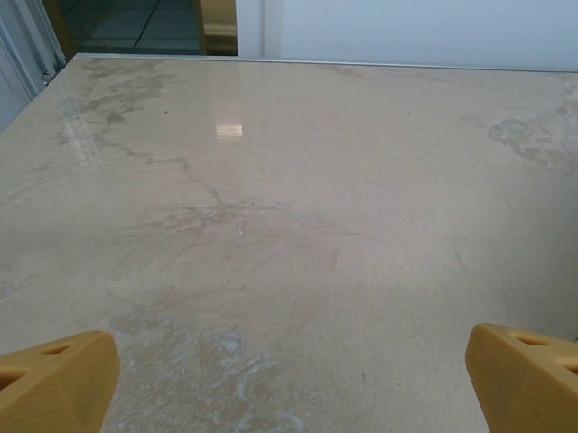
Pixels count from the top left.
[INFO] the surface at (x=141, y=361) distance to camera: 17.9cm.
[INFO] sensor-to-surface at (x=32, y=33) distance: 40.9cm.
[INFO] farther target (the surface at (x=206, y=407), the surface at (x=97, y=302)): The surface at (x=97, y=302).
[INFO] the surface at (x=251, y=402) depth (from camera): 16.8cm.
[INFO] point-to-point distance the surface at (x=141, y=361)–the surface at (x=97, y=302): 4.7cm.
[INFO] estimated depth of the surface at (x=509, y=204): 27.0cm.
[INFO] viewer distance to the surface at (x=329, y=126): 33.5cm.
